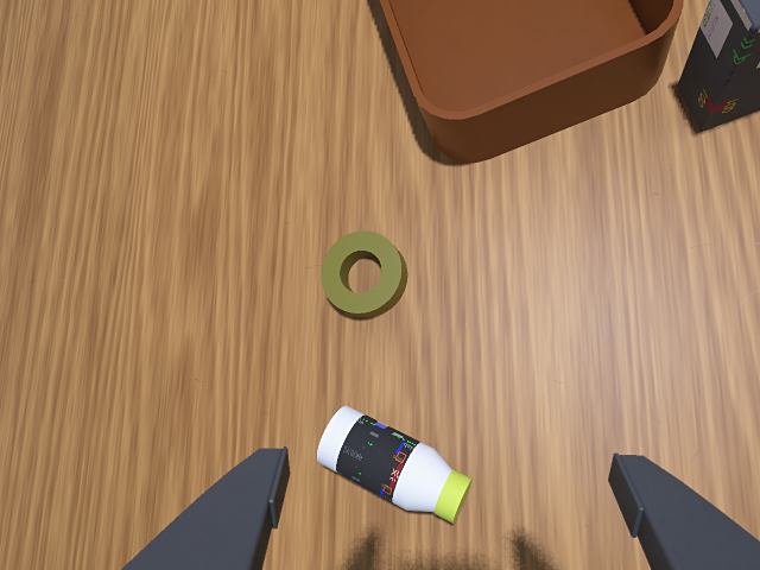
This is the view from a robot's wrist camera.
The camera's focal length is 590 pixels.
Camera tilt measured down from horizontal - 70°
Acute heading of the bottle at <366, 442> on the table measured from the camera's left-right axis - 25°
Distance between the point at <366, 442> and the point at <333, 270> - 0.13 metres
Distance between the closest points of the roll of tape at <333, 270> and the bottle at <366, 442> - 0.07 metres
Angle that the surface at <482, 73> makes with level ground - 0°
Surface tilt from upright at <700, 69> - 0°
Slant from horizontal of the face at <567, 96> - 90°
